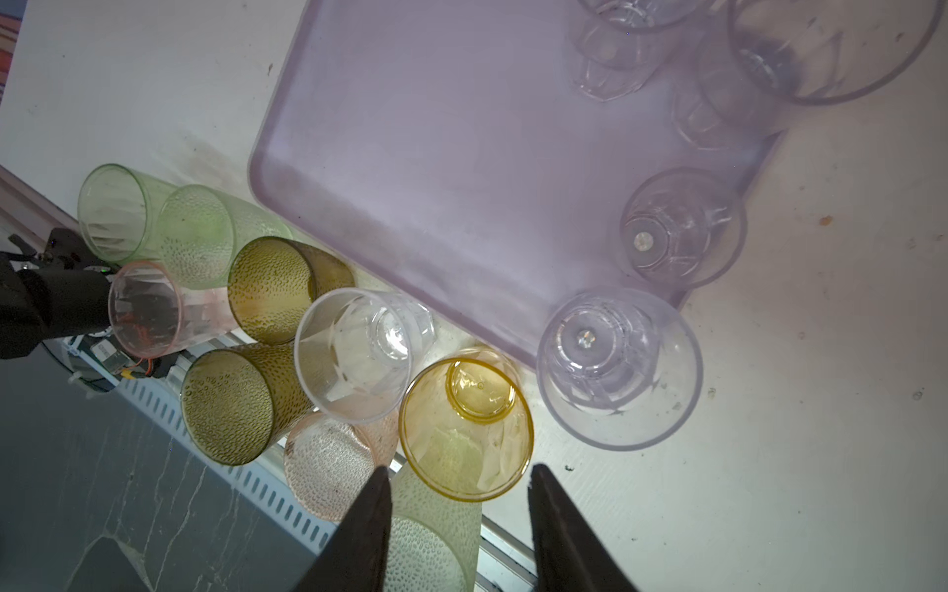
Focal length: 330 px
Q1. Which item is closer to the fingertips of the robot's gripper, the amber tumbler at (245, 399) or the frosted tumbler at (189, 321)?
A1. amber tumbler

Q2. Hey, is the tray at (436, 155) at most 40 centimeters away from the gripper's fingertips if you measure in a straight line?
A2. Yep.

